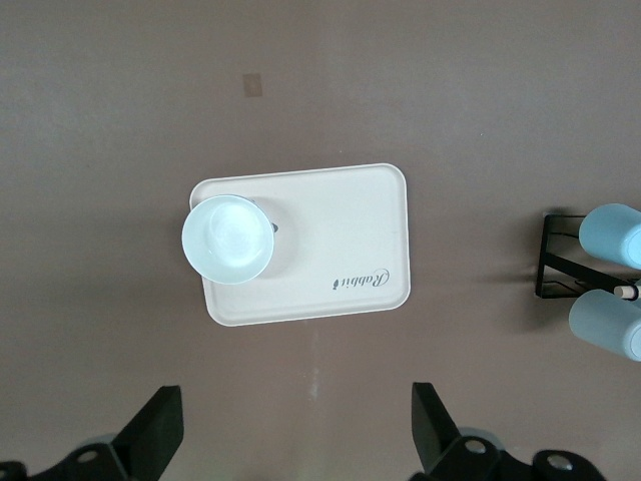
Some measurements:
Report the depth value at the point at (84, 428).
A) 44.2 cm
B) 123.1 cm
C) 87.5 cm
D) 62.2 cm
D

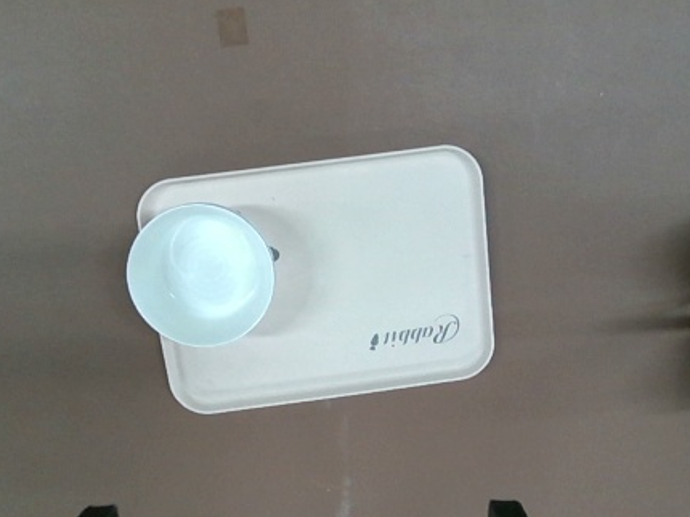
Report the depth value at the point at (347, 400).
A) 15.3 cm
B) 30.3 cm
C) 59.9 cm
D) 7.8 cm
C

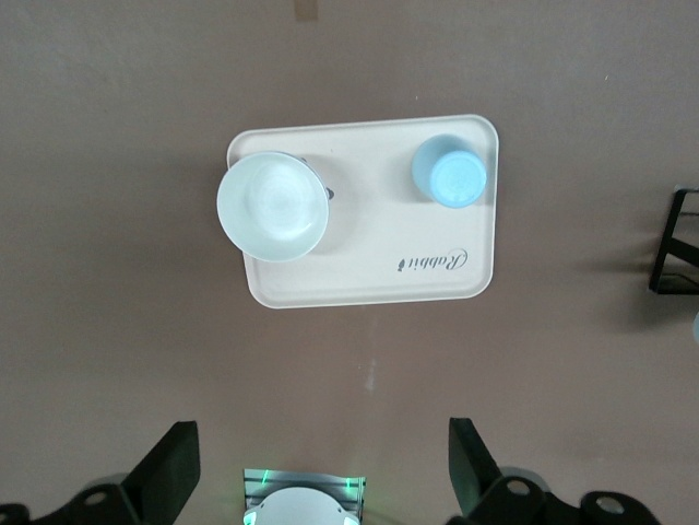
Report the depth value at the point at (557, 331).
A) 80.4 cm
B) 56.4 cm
B

